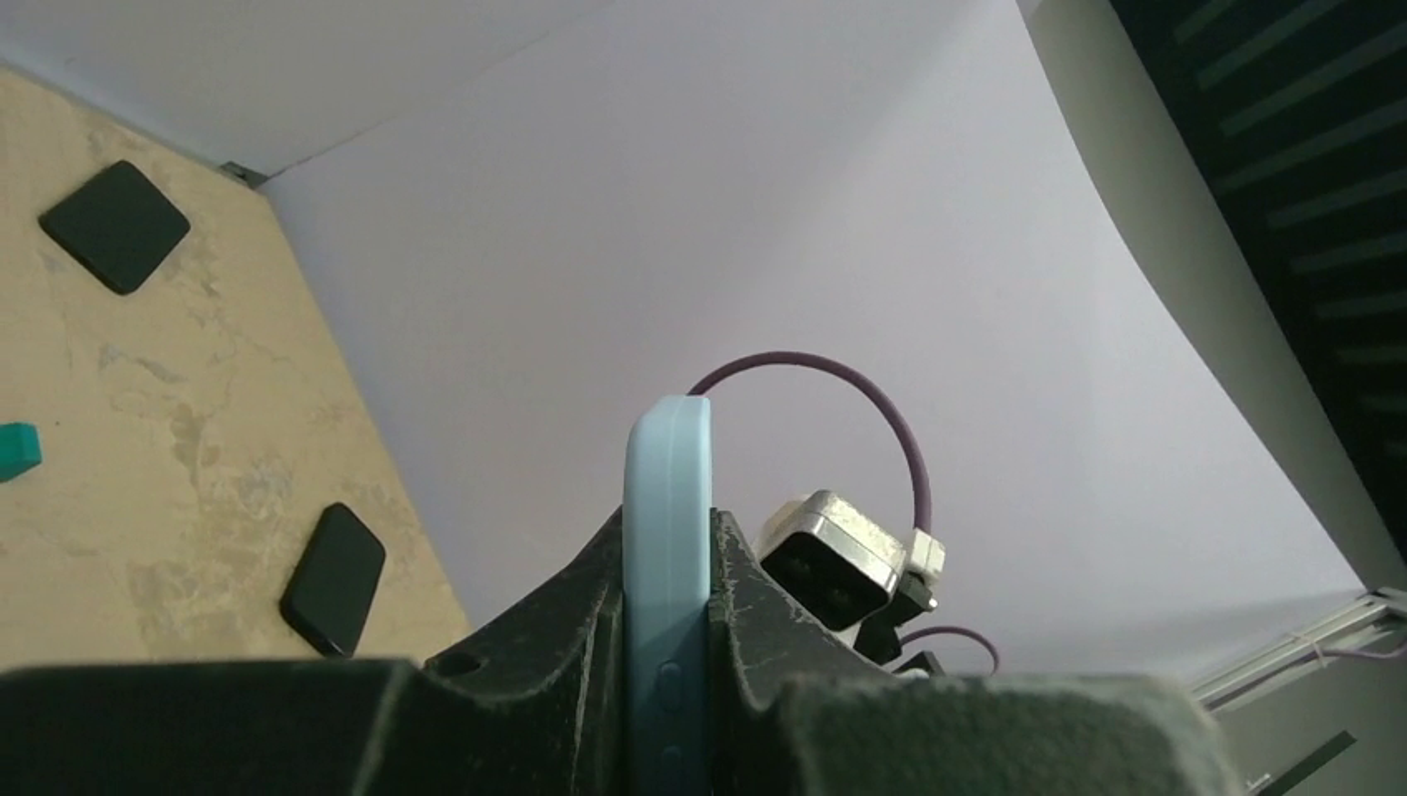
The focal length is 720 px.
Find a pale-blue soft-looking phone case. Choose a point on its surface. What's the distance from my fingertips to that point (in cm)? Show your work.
Where the fingertips would meet: pixel (675, 521), depth ≈ 14.8 cm
Pale-blue soft-looking phone case: pixel (666, 504), depth ≈ 10.6 cm
Forward = object depth − fingertip depth = 10.6 − 14.8 = -4.2 cm
Right of the fingertips ≈ 0.1 cm
Down from the fingertips ≈ -0.9 cm
Straight-line distance = √(forward² + right² + down²) = √((-4.2)² + 0.1² + (-0.9)²) = 4.3 cm
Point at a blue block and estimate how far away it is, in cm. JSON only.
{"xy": [22, 456], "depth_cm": 37.7}
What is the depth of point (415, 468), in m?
0.832
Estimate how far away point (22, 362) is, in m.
0.431
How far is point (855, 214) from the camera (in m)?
0.848
